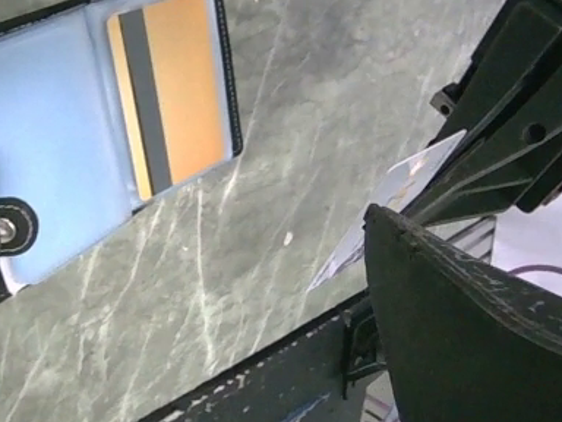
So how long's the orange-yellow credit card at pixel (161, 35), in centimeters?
About 8.5 cm
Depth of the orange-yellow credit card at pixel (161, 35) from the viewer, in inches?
About 10.9 in
